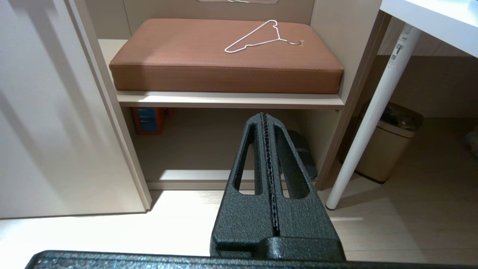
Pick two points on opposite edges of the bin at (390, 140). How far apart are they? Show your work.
Physical size ≈ 32.2 cm
Opposite edges: (371, 180), (407, 108)
Size in the image = √((407 - 371)² + (180 - 108)²) = 80 px
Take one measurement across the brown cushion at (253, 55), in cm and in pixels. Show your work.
Physical size ≈ 66.2 cm
Opposite edges: (117, 54), (334, 57)
Size in the image = √((334 - 117)² + (57 - 54)²) = 217 px
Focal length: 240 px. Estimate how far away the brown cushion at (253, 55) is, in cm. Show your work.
Distance = focal length × physical size / size in the image = 240 × 66.2 / 217 = 73.2 cm
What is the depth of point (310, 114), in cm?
100.6
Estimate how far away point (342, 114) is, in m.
0.73
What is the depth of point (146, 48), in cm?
73.8
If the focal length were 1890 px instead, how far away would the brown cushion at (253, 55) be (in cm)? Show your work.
Distance = focal length × physical size / size in the image = 1890 × 66.2 / 217 = 576.6 cm
